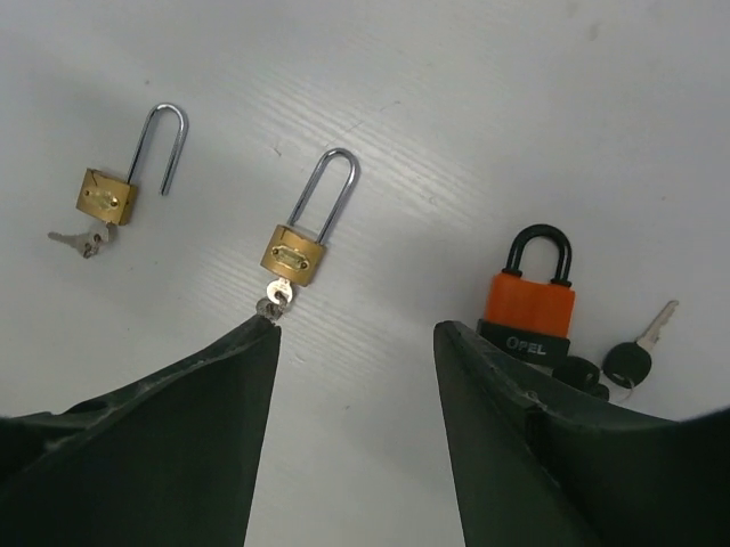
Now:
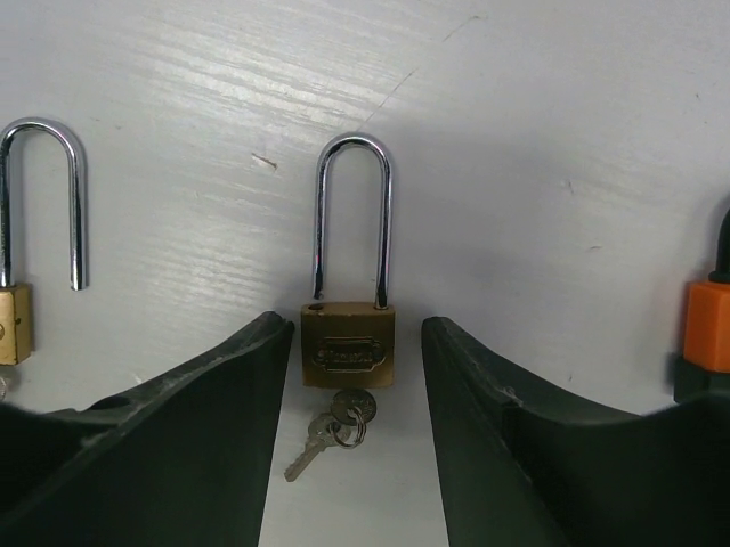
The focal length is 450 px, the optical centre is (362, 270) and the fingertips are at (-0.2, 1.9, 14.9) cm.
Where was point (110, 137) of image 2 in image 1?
[203, 122]
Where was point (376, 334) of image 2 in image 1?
[309, 255]
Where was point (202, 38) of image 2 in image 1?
[260, 82]
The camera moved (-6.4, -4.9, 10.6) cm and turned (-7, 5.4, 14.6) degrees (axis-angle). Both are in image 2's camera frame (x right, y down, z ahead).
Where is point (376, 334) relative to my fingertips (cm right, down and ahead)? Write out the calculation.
Same point in image 1: (309, 255)
Lens distortion: small
Corrected for the turn = (309, 255) rotated by (7, -5.4, -14.6) degrees = (256, 219)
Parallax in x = 256 - 376 = -120 px
Pixels from centre = 256 - 362 = -106 px
Depth = (focal length * move right - pixels from centre * move ahead) / parallax = (450 * (-6.4) - (-106) * 10.6) / (-120) = (-2880 - (-1123.6)) / (-120) = -1756.4 / (-120) = 14.6 cm
Right of the camera = (x - centre x) * depth / focal length = (376 - 362) * 14.6 / 450 = 0.5 cm
Down from the camera = (y - centre y) * depth / focal length = (334 - 270) * 14.6 / 450 = 2.1 cm
Offset = (right, down, depth) - fingertips = (0.5, 2.1, 14.6) - (-0.2, 1.9, 14.9) = (0.7, 0.2, -0.3) cm
If I closed now, would that point be between the fingertips? yes
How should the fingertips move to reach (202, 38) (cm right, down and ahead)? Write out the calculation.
Same point in image 1: (260, 82)
Lens distortion: small
Corrected for the turn = (260, 82) rotated by (7, -5.4, -14.6) degrees = (151, 48)
Parallax in x = 151 - 202 = -51 px
Pixels from centre = 151 - 362 = -211 px
Depth = (focal length * move right - pixels from centre * move ahead) / parallax = (450 * (-6.4) - (-211) * 10.6) / (-51) = (-2880 - (-2236.6)) / (-51) = -643.4 / (-51) = 12.6 cm
Right of the camera = (x - centre x) * depth / focal length = (202 - 362) * 12.6 / 450 = -4.5 cm
Down from the camera = (y - centre y) * depth / focal length = (38 - 270) * 12.6 / 450 = -6.5 cm
Offset = (right, down, depth) - fingertips = (-4.5, -6.5, 12.6) - (-0.2, 1.9, 14.9) = (-4.3, -8.4, -2.3) cm
If I closed now, would that point be between the fingertips? no
